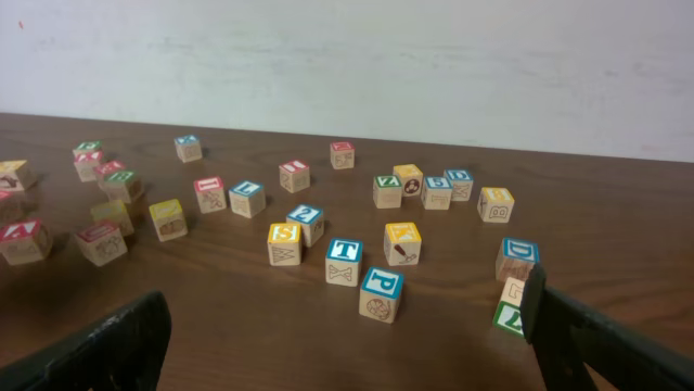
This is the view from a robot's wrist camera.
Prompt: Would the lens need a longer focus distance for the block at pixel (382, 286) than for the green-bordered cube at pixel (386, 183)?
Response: No.

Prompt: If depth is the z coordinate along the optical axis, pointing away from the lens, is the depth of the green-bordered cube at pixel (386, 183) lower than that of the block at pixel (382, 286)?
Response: No.

